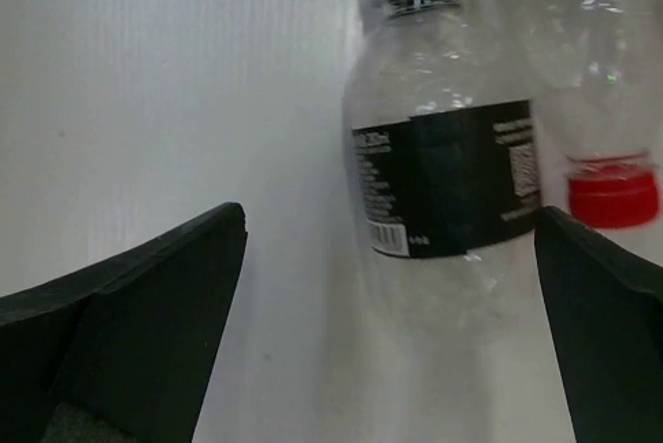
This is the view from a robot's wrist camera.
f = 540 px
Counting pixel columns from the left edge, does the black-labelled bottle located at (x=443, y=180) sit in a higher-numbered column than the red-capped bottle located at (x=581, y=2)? No.
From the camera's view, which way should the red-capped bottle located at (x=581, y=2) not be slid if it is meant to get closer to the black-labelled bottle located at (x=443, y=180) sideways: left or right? Right.
